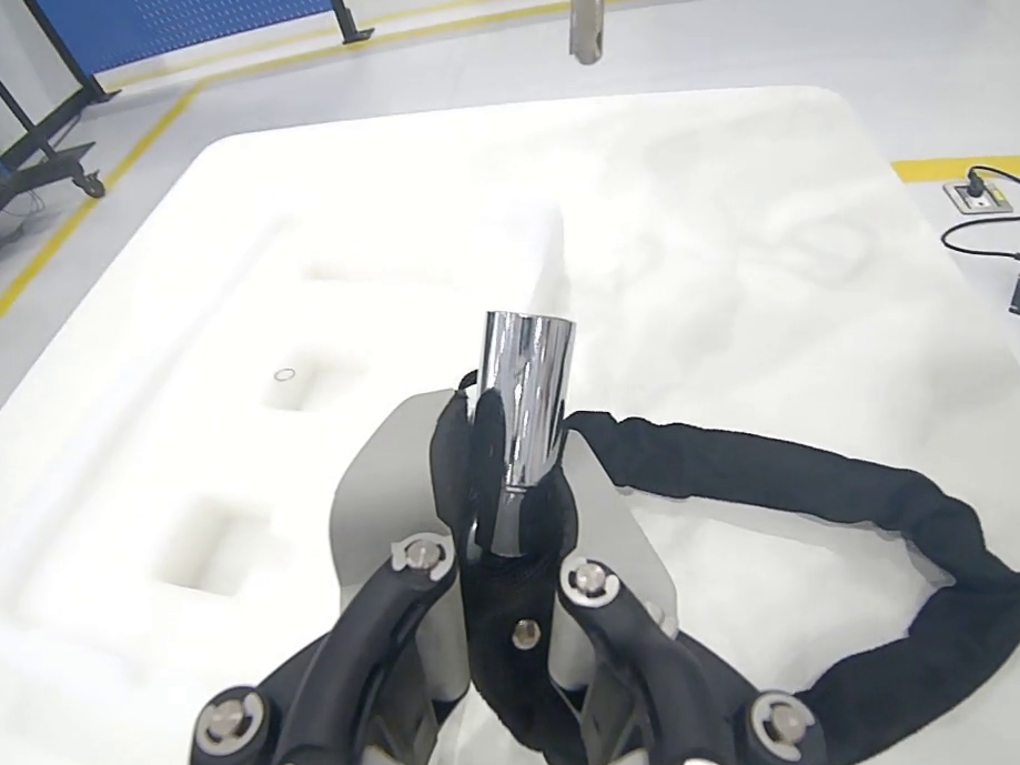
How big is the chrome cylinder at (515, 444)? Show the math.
Actual size ≈ 4.9 cm
Edges: (503, 556), (530, 315)
Size in the image = √((530 − 503)² + (556 − 315)²) = 243 px
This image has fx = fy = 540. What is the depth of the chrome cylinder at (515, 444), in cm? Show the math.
Depth = focal length × actual size ÷ size in the image = 540 × 4.9 ÷ 243 = 10.9 cm
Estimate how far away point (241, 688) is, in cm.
7.6
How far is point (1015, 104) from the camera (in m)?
1.40
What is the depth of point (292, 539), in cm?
21.4
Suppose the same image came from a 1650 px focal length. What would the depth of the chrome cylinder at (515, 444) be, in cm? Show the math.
Depth = focal length × actual size ÷ size in the image = 1650 × 4.9 ÷ 243 = 33.3 cm
